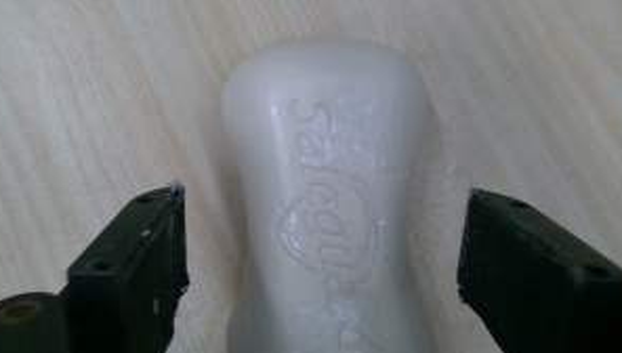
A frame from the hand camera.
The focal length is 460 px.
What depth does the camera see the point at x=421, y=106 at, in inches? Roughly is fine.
Approximately 4 inches
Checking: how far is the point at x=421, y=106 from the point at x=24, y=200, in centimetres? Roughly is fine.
Approximately 11 centimetres
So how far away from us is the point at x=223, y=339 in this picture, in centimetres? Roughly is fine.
Approximately 13 centimetres
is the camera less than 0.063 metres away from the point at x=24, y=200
No
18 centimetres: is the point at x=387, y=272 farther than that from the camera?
No
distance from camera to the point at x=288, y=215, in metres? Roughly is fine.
Approximately 0.10 metres
